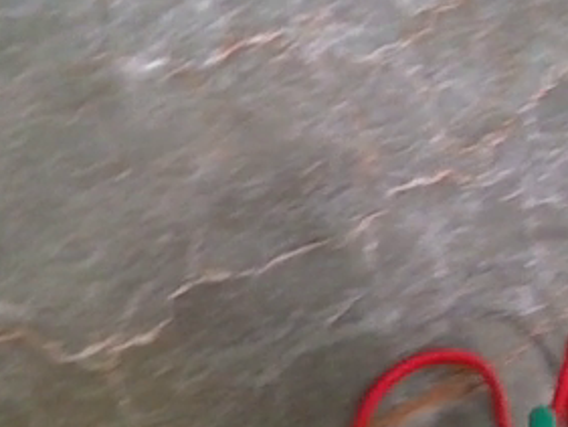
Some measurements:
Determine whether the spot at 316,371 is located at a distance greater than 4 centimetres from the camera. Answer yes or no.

Yes

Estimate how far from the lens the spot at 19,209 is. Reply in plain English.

I'd say 8.2 centimetres.

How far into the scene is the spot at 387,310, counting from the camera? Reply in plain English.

Depth: 11.1 centimetres.

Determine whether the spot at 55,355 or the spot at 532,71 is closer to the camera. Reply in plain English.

The spot at 55,355 is closer to the camera.

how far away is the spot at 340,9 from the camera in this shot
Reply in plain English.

Around 10.2 centimetres.

